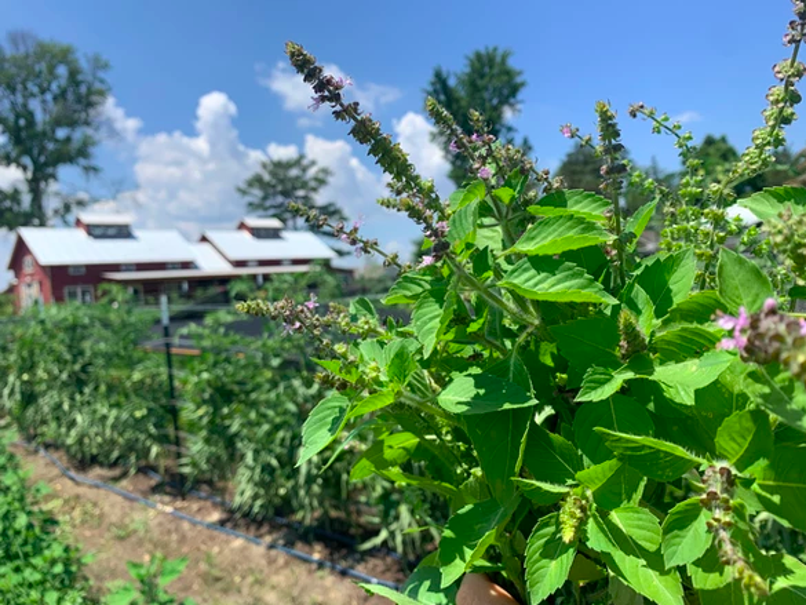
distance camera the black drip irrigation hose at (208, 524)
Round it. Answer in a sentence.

The photo places the black drip irrigation hose at (208, 524) at a depth of 5.2 meters.

